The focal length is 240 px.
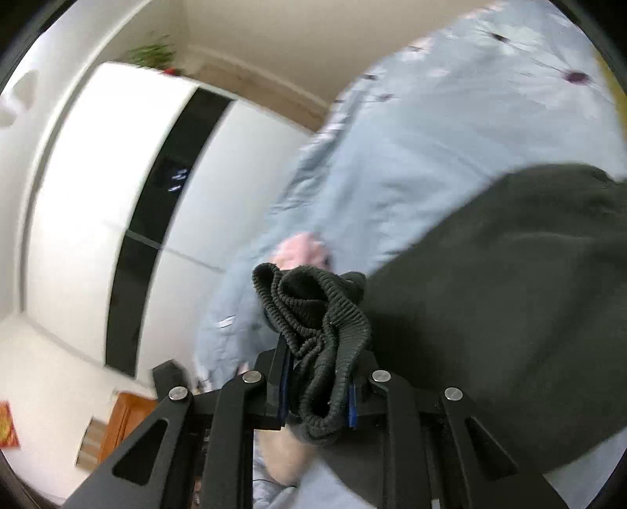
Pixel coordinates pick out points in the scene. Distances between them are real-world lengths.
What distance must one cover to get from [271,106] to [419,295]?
2981 mm

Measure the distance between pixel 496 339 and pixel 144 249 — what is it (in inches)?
60.86

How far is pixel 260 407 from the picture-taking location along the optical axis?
68mm

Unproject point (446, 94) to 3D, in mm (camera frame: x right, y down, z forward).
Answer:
(172, -225, 214)

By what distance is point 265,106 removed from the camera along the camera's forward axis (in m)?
2.33

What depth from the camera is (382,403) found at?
0.07 metres

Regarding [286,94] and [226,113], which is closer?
[226,113]

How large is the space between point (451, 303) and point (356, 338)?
89 mm

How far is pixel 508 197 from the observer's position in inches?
4.97

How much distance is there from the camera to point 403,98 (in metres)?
0.25

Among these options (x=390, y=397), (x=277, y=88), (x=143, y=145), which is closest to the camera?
(x=390, y=397)

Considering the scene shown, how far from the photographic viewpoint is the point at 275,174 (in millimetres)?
1354

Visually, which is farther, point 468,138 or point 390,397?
point 468,138

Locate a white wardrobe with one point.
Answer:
[98, 196]

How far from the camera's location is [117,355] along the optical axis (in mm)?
1199

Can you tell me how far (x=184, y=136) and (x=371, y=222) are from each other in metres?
1.37

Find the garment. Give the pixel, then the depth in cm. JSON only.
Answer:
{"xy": [510, 313], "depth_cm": 10.4}

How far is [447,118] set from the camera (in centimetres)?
20.2

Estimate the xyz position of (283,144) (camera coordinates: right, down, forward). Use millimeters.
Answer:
(-175, -753, 1323)
